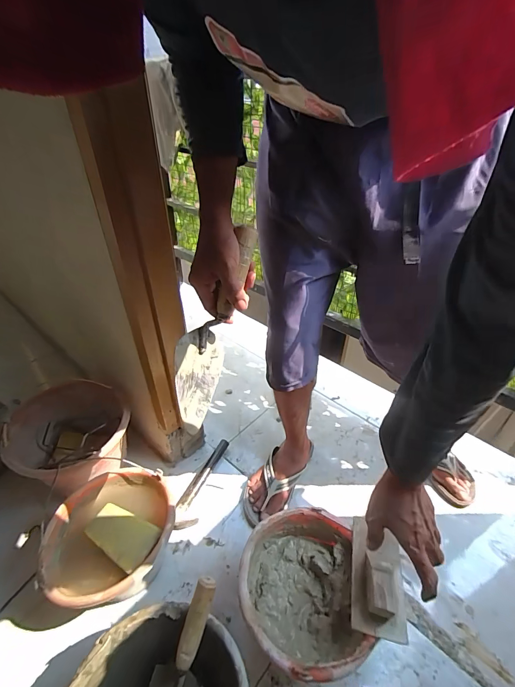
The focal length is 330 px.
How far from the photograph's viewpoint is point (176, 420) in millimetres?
834

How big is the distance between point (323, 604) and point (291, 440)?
1.095ft

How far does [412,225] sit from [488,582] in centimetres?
77.2

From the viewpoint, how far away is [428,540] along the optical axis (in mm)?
437

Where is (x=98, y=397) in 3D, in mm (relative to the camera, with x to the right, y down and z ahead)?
(-461, 158, 957)

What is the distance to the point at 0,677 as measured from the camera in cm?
58.5

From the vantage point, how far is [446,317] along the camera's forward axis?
0.34 meters

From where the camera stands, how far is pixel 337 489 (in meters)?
0.88

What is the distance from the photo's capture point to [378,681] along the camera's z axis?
59.3 centimetres

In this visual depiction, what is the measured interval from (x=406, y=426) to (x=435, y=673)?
53.1cm

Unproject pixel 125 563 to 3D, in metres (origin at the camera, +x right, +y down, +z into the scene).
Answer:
(-0.241, 0.402, 0.603)

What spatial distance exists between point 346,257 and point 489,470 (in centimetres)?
77.3

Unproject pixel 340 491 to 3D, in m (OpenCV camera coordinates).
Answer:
(0.225, 0.400, 0.892)

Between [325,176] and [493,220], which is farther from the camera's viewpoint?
[325,176]

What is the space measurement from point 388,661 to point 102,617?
21.75 inches

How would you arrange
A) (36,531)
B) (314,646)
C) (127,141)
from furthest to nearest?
(36,531) > (314,646) > (127,141)

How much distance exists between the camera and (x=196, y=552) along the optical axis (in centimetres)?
74.6

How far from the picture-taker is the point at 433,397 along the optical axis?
378 mm

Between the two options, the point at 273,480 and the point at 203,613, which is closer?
the point at 203,613

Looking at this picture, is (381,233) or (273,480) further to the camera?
(273,480)

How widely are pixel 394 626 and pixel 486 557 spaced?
39.0 cm

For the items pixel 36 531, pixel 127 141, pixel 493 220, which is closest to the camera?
pixel 493 220

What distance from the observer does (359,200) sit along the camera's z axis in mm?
490
